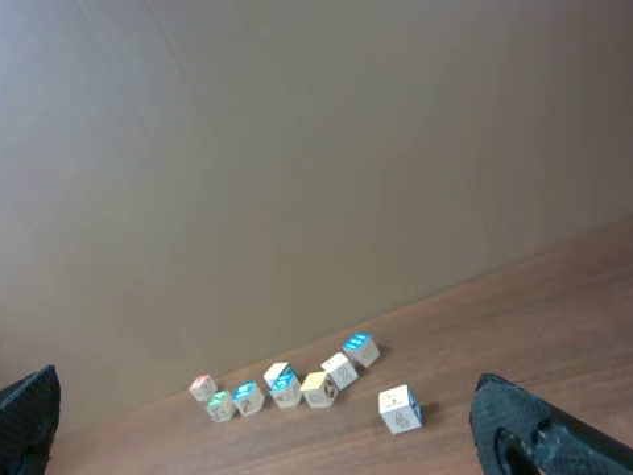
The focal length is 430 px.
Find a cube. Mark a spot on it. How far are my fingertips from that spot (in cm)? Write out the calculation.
Where the fingertips would meet: pixel (265, 393), depth ≈ 9.5 cm
Cube: pixel (400, 413), depth ≈ 40.8 cm
Ahead = object depth − fingertip depth = 40.8 − 9.5 = 31.3 cm
Right of the fingertips ≈ 12.8 cm
Down from the fingertips ≈ 13.5 cm
Distance = √(ahead² + right² + down²) = √(31.3² + 12.8² + 13.5²) = 36.4 cm
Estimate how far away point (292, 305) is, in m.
0.689
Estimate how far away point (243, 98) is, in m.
0.595
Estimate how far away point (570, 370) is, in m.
0.373
